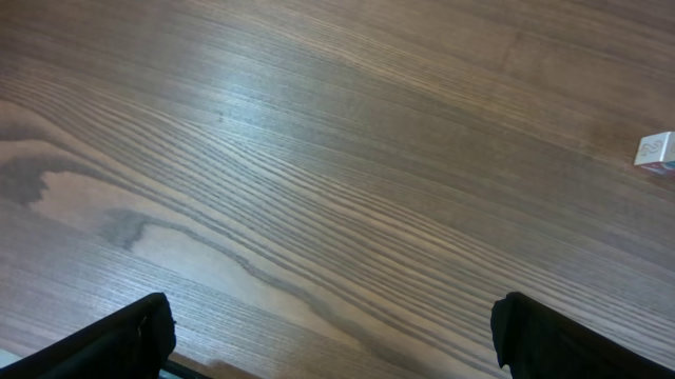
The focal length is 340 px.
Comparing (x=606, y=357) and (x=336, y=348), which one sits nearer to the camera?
(x=606, y=357)

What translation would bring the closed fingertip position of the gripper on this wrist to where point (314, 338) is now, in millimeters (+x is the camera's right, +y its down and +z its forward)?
(-23, 116, 248)

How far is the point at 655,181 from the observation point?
0.342 meters

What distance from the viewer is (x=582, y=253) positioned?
1.111ft

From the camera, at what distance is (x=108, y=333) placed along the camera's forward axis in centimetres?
7.1

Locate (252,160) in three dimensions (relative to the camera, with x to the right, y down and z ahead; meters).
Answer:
(-0.091, -0.031, 0.362)

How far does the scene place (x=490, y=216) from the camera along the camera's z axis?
34.6 centimetres

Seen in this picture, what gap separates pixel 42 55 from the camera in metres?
0.384

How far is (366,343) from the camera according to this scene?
0.341 metres

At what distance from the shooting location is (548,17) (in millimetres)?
363

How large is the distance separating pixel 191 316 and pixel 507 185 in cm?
35.1

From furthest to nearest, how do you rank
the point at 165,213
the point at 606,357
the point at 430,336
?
the point at 165,213, the point at 430,336, the point at 606,357

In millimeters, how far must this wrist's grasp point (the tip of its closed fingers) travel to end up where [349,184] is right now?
263

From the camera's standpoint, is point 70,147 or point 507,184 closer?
point 507,184

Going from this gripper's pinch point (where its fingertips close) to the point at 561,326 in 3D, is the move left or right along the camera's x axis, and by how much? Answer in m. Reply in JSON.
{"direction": "right", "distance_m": 0.049}

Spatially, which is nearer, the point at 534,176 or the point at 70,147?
the point at 534,176

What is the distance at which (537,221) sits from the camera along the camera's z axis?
1.127 ft

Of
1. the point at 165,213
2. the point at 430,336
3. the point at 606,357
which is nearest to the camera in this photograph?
the point at 606,357

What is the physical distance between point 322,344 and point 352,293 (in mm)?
60

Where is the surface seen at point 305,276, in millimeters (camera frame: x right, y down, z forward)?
(-34, 88, 349)

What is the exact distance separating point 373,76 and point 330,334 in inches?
10.68

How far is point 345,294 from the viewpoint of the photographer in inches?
13.61

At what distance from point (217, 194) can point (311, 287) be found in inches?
5.46

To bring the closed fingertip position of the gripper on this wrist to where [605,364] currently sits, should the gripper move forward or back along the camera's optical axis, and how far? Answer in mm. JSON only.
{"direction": "back", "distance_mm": 34}

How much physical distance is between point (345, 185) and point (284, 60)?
0.152 meters

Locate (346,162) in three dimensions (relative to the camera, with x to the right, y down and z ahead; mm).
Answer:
(8, -29, 357)

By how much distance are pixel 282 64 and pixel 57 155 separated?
26.7 centimetres
